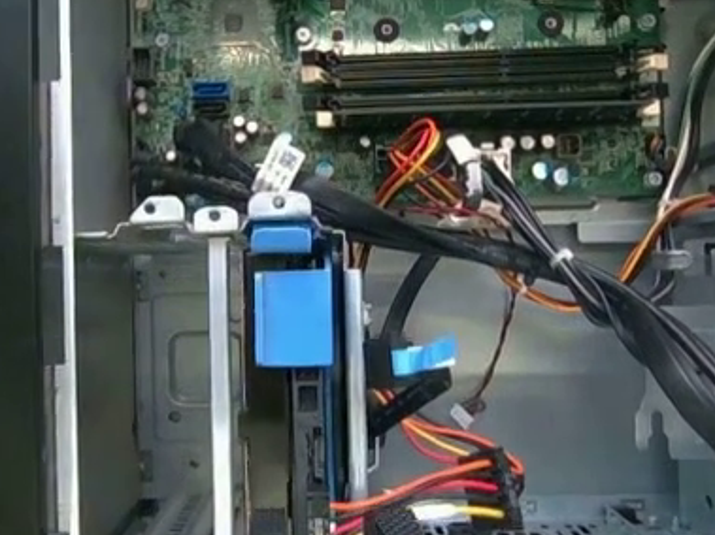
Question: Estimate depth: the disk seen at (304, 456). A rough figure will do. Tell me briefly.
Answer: About 210 mm from the camera.

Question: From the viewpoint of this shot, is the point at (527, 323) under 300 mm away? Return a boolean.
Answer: false

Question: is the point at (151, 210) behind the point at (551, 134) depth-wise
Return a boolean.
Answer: false

